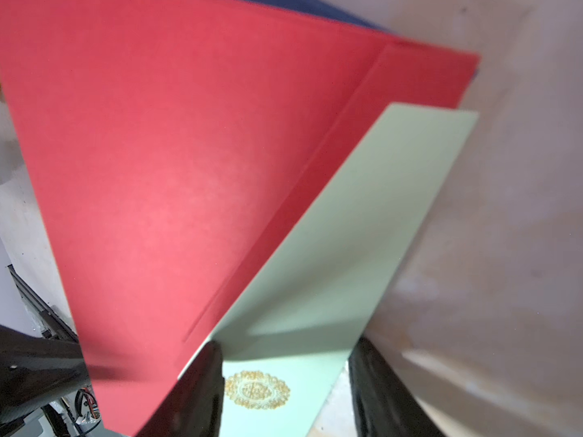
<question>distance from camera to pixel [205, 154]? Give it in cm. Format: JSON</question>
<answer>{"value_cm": 7.2}</answer>
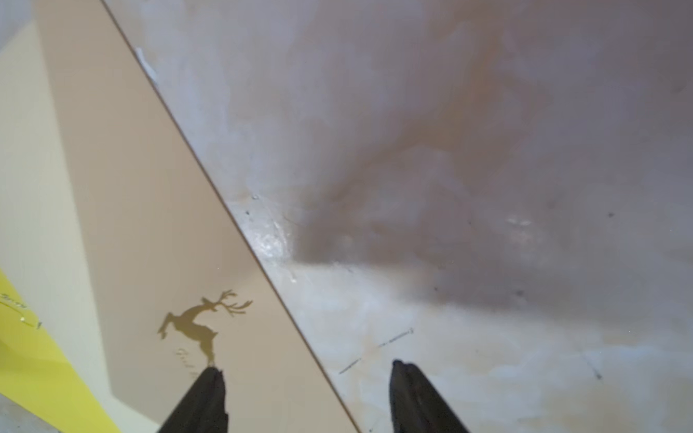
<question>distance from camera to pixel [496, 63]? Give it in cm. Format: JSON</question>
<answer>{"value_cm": 9.2}</answer>
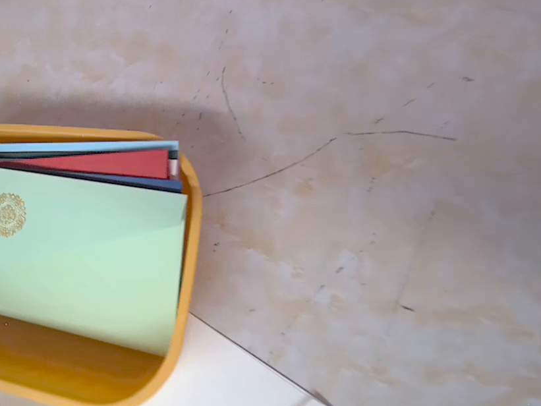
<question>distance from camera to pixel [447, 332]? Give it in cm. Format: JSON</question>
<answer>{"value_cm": 31.3}</answer>
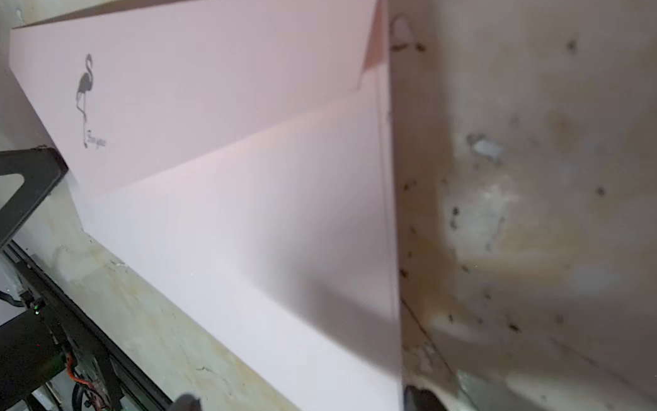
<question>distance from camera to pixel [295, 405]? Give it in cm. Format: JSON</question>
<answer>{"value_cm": 15.7}</answer>
